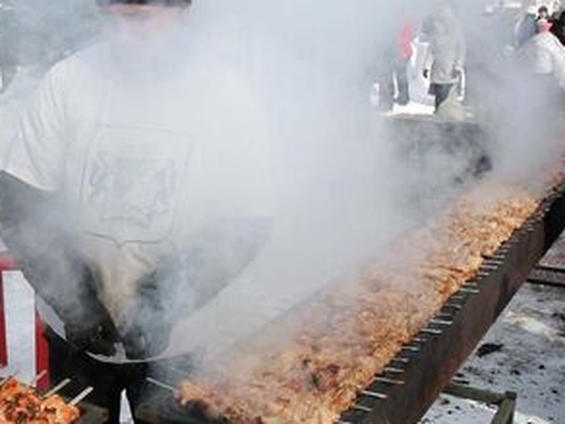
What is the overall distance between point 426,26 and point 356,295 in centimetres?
1024

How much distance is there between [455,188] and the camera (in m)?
5.87

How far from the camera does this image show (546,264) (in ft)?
24.4

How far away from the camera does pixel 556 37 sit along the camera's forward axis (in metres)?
10.0

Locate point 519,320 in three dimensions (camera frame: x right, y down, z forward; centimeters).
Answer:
(169, 79, 663)

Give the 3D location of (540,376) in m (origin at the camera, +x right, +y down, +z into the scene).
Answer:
(1.56, 1.02, 5.65)

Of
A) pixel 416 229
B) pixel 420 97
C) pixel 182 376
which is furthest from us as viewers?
pixel 420 97

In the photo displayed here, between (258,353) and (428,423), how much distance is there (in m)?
2.41

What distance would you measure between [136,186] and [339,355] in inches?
31.7

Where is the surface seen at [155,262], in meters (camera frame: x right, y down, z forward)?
(-0.40, 0.16, 2.65)

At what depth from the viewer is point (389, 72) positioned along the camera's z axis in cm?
1549

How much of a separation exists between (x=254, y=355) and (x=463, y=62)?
707cm

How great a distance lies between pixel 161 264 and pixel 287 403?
674mm

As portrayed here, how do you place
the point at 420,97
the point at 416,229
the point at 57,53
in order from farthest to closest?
1. the point at 420,97
2. the point at 57,53
3. the point at 416,229

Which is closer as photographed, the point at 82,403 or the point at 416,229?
the point at 82,403

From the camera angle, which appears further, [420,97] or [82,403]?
[420,97]

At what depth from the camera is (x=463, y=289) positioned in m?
3.45

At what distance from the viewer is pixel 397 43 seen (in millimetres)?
15732

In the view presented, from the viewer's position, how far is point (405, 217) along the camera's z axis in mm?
5269

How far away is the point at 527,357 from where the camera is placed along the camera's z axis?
5938 mm

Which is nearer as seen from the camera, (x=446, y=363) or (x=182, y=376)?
(x=182, y=376)

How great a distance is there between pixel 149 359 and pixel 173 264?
0.31 meters

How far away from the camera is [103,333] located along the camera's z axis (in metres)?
2.54
